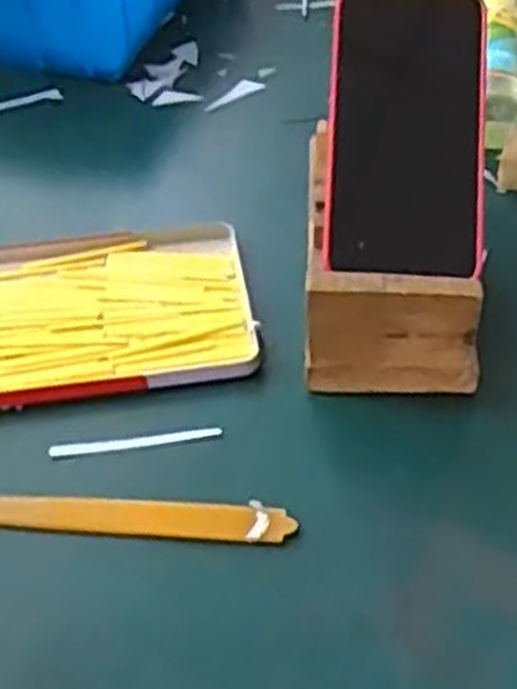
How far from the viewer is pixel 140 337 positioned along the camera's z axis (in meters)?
0.496

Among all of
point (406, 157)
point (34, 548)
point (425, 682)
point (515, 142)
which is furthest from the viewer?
point (515, 142)

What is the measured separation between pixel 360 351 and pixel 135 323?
0.126 m

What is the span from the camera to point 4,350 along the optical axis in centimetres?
49.3

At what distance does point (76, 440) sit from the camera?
457 mm

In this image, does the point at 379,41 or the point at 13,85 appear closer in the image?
the point at 379,41

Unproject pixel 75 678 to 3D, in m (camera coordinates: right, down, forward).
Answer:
(-0.070, 0.128, 0.365)

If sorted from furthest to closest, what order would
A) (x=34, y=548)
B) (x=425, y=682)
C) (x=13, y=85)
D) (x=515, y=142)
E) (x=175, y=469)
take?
1. (x=13, y=85)
2. (x=515, y=142)
3. (x=175, y=469)
4. (x=34, y=548)
5. (x=425, y=682)

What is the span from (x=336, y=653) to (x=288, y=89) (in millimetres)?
421

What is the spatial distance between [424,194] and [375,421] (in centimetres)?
12.2

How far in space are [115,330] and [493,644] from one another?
0.247 metres

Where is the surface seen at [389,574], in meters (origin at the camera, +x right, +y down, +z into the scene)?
(0.055, 0.096, 0.395)

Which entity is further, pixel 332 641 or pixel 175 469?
pixel 175 469

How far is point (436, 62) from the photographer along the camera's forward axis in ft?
1.649

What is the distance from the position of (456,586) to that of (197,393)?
159mm

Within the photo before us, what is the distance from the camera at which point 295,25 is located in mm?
729

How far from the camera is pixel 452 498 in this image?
1.384 feet

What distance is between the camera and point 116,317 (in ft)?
1.668

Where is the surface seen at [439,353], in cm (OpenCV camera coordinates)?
(8.5, 0.4, 44.7)

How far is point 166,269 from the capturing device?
0.531m

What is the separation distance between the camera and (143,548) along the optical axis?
1.332 feet

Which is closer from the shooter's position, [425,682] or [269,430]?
[425,682]

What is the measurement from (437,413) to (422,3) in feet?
0.709
